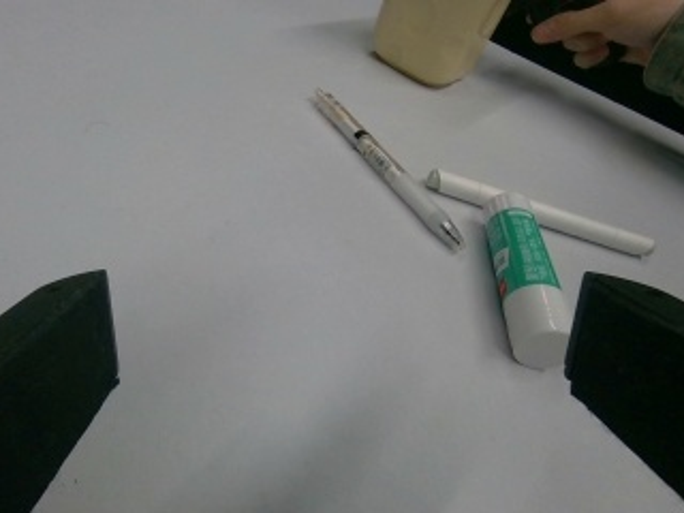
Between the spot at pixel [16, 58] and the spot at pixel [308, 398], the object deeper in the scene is the spot at pixel [16, 58].
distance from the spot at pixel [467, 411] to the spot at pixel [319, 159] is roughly 16 centimeters
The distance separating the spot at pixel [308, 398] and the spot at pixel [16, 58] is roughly 25 centimeters.
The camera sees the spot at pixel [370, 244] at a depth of 23 centimeters.
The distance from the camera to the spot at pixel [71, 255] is 17 centimeters.
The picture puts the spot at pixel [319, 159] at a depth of 27 centimeters.
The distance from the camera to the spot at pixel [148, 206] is 20 centimeters.
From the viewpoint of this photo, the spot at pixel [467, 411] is 18 centimeters away.
